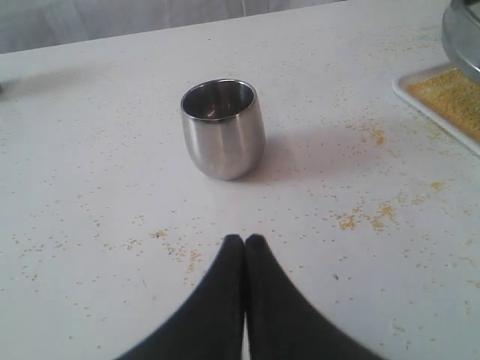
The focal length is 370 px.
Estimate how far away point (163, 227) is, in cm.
31.9
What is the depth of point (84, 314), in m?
0.27
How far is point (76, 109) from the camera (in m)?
0.49
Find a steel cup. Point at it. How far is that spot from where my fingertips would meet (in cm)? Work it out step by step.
Where the fingertips would meet: pixel (243, 261), depth ≈ 12.0 cm
Steel cup: pixel (223, 127), depth ≈ 30.4 cm
Ahead = object depth - fingertip depth = 30.4 - 12.0 = 18.4 cm
Right of the fingertips ≈ -1.5 cm
Down from the fingertips ≈ -6.1 cm
Distance = √(ahead² + right² + down²) = √(18.4² + (-1.5)² + (-6.1)²) = 19.4 cm
